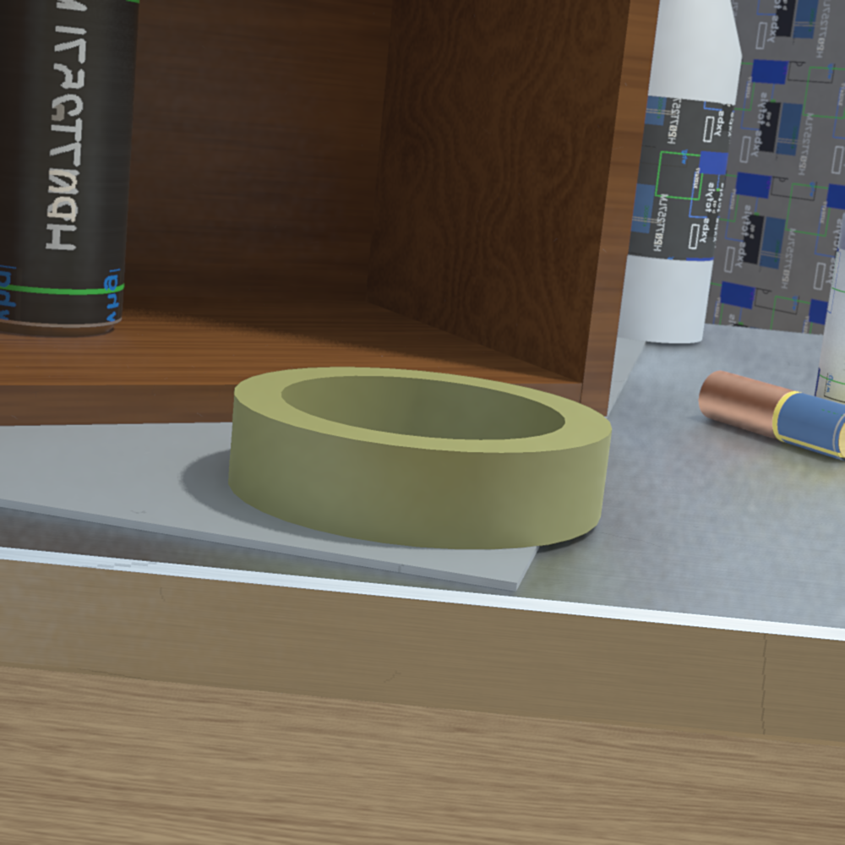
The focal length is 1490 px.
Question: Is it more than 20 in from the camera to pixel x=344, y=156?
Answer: Yes.

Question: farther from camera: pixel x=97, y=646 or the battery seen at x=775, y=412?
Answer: The battery seen at x=775, y=412.

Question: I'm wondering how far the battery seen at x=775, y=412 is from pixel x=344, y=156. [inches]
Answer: 9.2 in.

